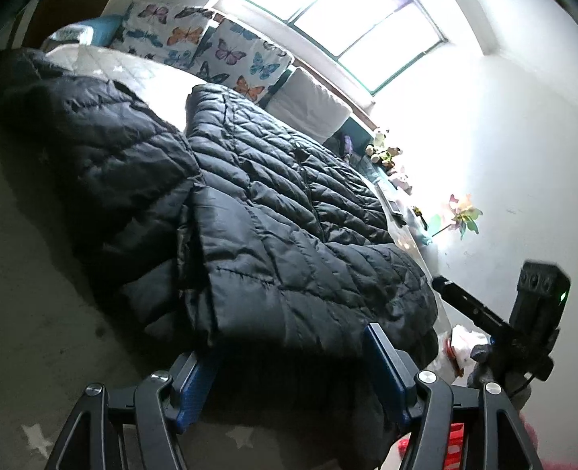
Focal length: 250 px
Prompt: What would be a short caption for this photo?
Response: Dark quilted jacket held up in a bedroom

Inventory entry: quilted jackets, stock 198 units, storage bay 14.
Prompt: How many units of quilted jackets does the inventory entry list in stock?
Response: 198 units

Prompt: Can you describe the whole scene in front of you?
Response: A dark quilted garment is bunched up in front of your gripper, with its sleeve stretching off to the left. Behind it are patterned and plain cushions on what looks like a bed, beneath a bright window. A white wall and a few small colourful items are off to the right.

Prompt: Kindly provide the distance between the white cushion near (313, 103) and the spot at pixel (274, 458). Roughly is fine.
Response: about 1953mm

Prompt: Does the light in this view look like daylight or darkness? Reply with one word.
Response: Daylight

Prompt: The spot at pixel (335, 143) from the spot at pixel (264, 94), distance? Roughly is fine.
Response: about 742mm

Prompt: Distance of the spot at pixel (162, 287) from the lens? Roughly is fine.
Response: about 129mm

